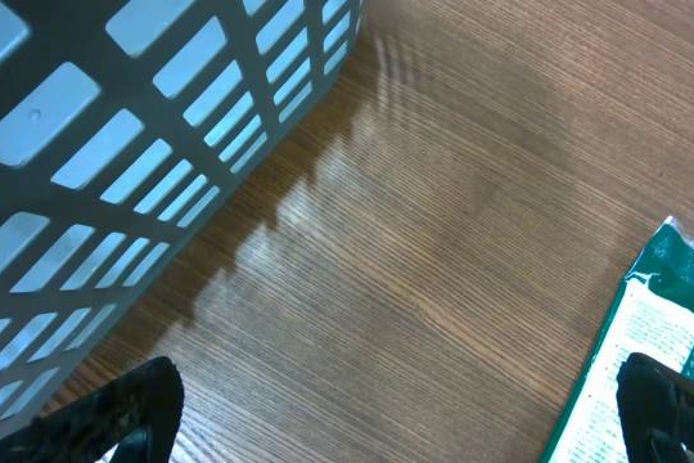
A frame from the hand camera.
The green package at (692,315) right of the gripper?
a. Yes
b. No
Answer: a
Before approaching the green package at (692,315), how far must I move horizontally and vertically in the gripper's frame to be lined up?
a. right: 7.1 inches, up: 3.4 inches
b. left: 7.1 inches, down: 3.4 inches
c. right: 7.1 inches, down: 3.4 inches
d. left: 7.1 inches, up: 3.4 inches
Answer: c
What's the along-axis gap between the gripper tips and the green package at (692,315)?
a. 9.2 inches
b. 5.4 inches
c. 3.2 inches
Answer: b
